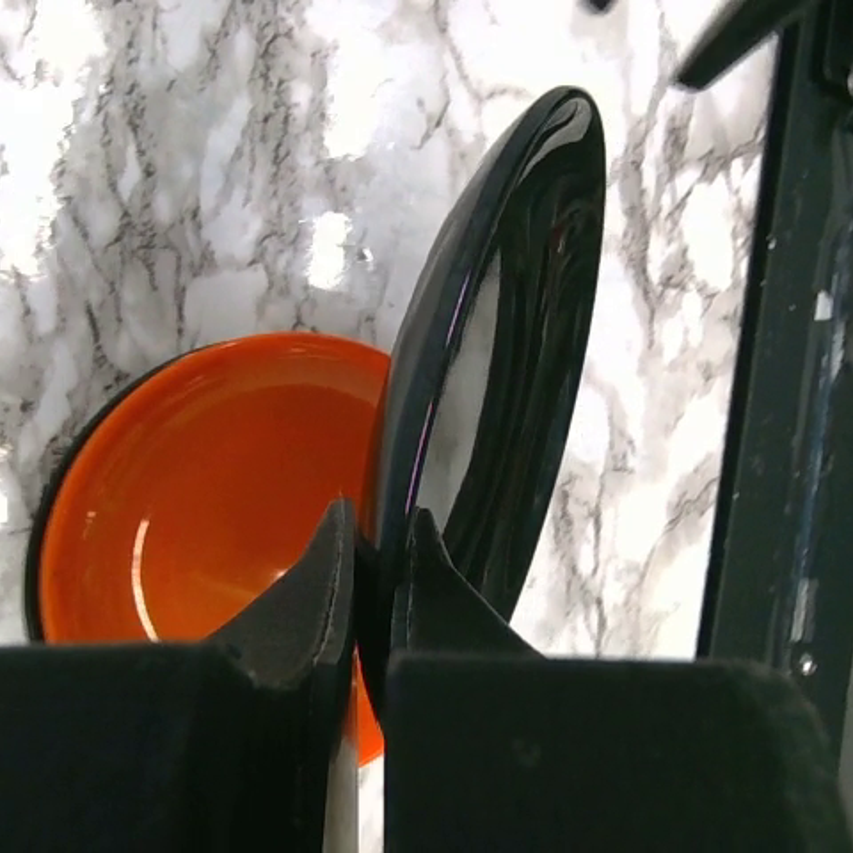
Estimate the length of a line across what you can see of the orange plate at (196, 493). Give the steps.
Physical span: about 12.5 cm
Edge pixels: (43, 625), (365, 346)
Span in pixels = sqrt((365 - 43)^2 + (625 - 346)^2) = 426 px
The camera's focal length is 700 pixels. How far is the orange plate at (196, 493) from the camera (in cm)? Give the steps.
Depth = focal length * physical span / span in pixels = 700 * 12.5 / 426 = 20.5 cm
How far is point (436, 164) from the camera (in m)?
0.278
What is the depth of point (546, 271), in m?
0.183
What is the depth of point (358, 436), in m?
0.242
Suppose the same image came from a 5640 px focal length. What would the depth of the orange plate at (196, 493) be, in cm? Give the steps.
Depth = focal length * physical span / span in pixels = 5640 * 12.5 / 426 = 165.5 cm
